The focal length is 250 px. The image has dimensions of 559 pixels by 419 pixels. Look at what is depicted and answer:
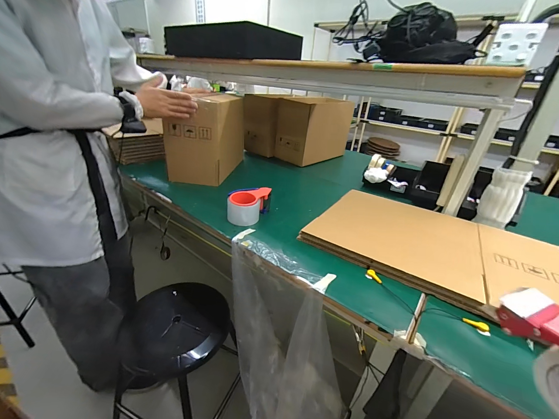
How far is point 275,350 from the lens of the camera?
2.290 ft

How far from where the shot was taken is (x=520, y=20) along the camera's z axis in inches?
24.50

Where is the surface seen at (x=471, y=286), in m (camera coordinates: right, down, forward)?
(0.404, 0.162, 0.527)

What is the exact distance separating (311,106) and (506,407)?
111.5cm

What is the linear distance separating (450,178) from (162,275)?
135.3cm

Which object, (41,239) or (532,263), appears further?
(41,239)

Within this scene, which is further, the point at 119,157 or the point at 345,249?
the point at 119,157

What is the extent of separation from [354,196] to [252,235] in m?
0.427

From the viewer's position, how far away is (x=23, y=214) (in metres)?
0.617

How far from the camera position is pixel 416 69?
684mm

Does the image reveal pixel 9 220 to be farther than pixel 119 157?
No

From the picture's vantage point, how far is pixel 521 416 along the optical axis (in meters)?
0.350

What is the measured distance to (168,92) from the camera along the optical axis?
0.775 m

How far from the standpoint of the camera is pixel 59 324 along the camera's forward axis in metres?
0.830

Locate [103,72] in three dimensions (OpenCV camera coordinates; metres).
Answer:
(-0.491, -0.383, 0.702)

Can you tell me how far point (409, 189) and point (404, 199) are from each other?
0.047 m

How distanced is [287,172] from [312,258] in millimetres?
713

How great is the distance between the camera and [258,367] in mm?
678

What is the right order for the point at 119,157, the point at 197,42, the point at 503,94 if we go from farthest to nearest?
the point at 197,42 > the point at 119,157 > the point at 503,94

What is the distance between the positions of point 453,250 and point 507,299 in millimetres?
343

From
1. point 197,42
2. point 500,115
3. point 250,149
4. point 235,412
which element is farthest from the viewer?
point 250,149

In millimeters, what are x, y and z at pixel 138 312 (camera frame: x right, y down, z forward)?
(-477, 346, 847)

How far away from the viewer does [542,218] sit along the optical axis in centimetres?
104.7
